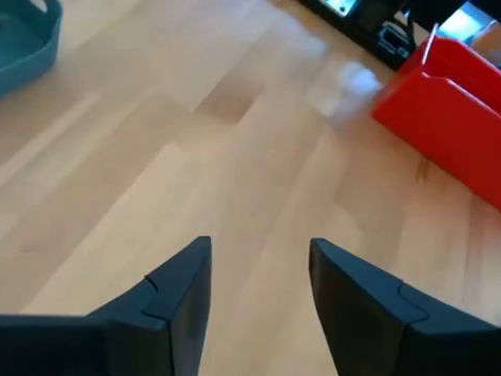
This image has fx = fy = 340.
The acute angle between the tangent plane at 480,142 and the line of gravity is 4 degrees.
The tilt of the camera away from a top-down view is 36 degrees.
